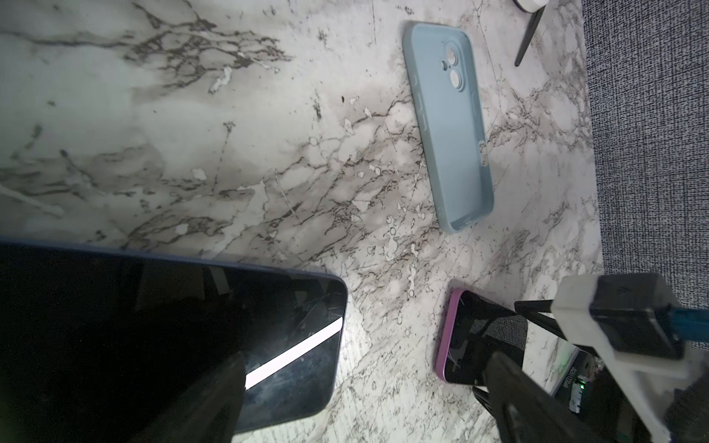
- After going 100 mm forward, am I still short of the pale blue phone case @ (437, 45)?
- yes
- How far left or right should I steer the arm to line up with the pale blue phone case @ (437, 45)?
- right 6.3 cm
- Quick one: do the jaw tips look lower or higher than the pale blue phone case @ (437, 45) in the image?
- lower
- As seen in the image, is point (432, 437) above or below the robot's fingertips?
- below
